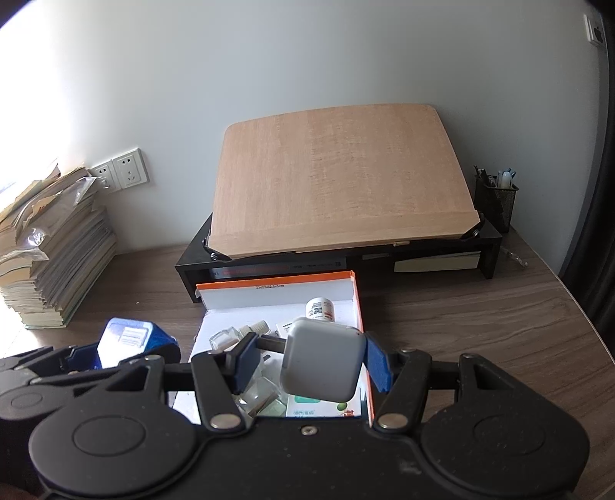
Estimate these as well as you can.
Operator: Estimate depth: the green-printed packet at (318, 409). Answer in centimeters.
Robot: 23.9 cm or so.
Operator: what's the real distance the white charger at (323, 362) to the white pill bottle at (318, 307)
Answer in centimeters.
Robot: Roughly 18.6 cm.
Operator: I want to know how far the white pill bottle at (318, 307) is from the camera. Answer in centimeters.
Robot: 31.0 cm.
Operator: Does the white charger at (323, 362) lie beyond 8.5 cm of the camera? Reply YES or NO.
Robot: YES
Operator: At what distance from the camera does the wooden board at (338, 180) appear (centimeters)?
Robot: The camera is 39.9 cm from the wooden board at (338, 180).
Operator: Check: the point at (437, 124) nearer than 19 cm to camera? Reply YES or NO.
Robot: NO
